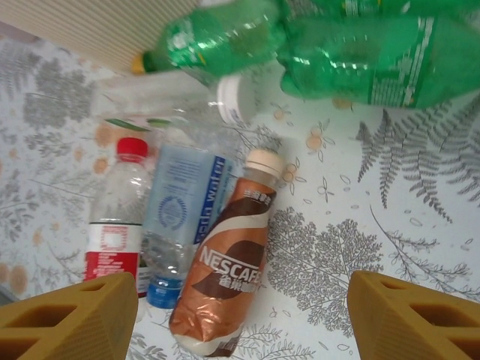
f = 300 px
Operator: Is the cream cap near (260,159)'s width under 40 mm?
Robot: yes
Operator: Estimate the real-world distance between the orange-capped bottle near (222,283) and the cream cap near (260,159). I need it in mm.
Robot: Close to 100 mm.
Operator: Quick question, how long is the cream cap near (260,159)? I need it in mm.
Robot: 32 mm, roughly.
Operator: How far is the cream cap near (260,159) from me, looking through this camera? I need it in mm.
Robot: Its depth is about 242 mm.
